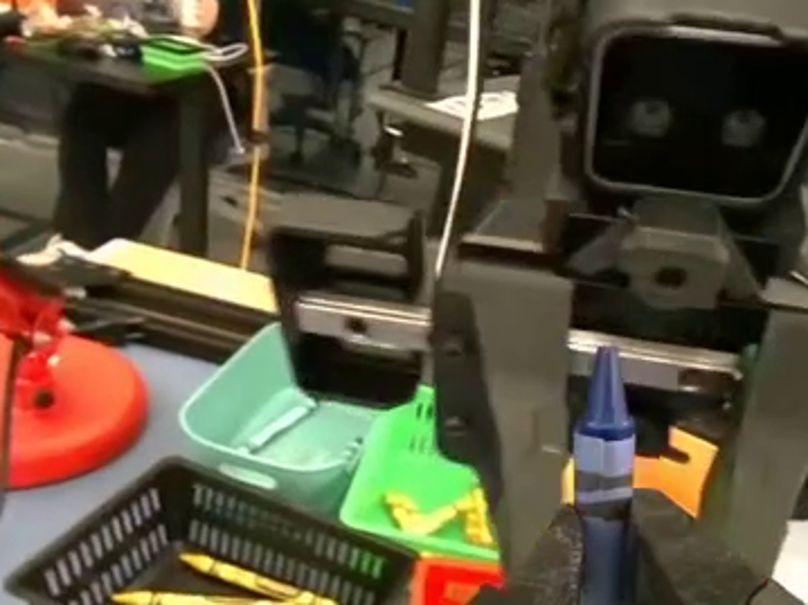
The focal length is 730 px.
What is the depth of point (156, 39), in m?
1.806
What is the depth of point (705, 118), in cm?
14.6
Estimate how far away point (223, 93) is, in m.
1.935
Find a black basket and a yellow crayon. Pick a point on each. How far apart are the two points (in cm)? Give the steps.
Black basket: pixel (185, 511), depth ≈ 40.5 cm
Yellow crayon: pixel (205, 565), depth ≈ 39.8 cm
Gap across the image ≈ 3.2 cm
Depth gap = 40.5 - 39.8 = 0.7 cm
Total distance = √(gap across the image² + depth gap²) = √(3.2² + 0.7²) = 3.3 cm
